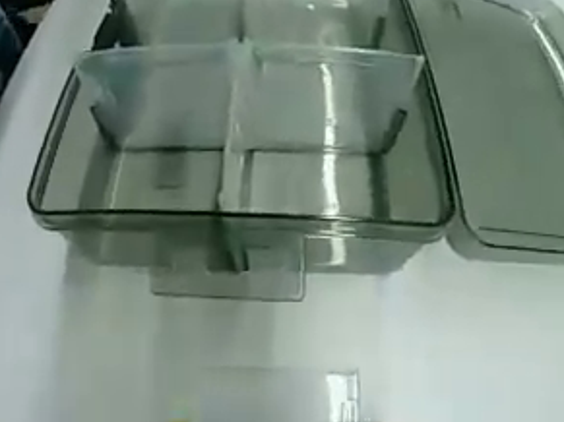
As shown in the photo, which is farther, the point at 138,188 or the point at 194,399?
the point at 138,188

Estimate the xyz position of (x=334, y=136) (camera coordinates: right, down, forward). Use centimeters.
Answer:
(2.0, -2.9, 15.5)

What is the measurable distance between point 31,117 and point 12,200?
0.046 meters

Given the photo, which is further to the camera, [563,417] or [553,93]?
[553,93]

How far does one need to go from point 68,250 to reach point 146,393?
62 millimetres

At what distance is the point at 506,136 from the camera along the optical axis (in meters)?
0.155

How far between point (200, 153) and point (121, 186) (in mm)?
34

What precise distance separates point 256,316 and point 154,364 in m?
0.038

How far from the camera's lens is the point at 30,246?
140 mm

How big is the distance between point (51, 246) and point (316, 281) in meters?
0.102

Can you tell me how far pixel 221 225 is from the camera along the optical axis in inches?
3.86

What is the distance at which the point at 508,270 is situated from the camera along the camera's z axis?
143 mm

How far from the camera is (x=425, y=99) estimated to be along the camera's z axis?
122 millimetres

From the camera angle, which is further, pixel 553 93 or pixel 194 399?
pixel 553 93

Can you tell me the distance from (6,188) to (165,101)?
8.7 cm

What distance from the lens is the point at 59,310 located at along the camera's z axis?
130mm

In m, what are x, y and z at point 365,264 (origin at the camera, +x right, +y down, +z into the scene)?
(0.028, 0.017, 0.132)

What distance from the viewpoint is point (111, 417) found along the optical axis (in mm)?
114

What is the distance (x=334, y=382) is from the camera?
12.4cm

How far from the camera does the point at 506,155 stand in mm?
150

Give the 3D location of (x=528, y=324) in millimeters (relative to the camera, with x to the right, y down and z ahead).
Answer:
(96, 41, 134)
